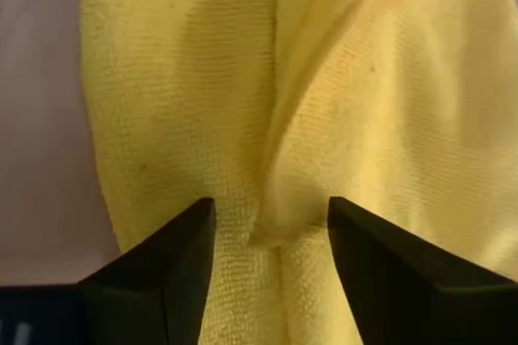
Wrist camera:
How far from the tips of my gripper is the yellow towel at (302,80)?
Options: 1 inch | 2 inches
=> 2 inches
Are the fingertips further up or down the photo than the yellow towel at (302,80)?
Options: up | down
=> down
